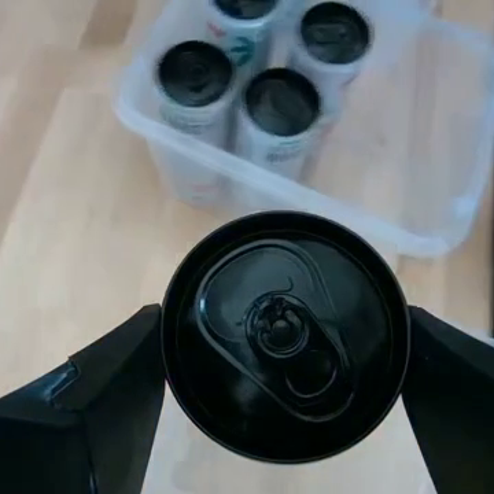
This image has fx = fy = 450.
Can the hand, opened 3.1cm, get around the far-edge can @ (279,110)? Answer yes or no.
No
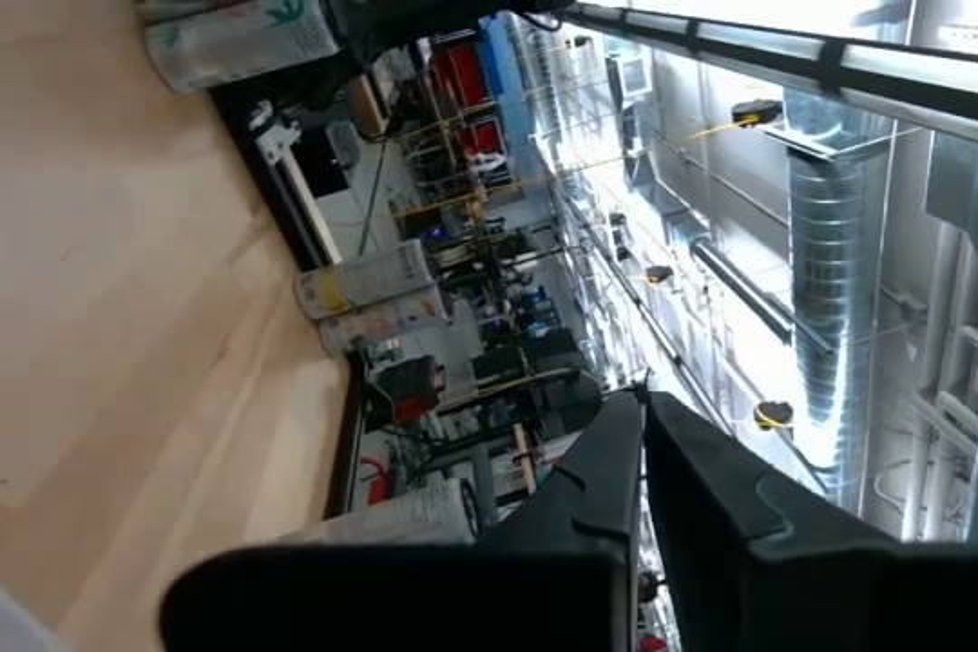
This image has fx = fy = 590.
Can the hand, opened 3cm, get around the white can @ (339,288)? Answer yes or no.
No
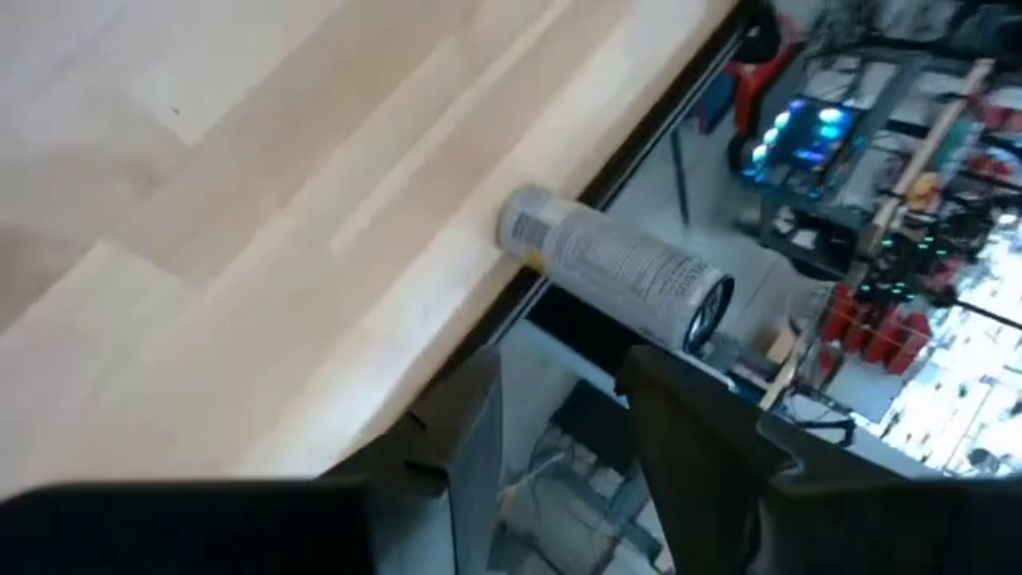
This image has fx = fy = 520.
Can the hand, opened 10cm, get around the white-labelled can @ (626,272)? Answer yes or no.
Yes
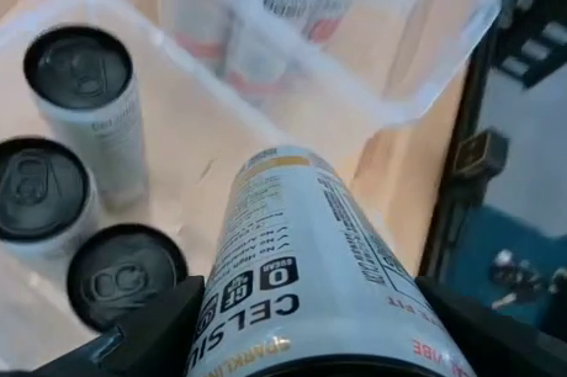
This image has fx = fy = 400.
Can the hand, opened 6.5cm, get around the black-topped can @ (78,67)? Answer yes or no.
Yes
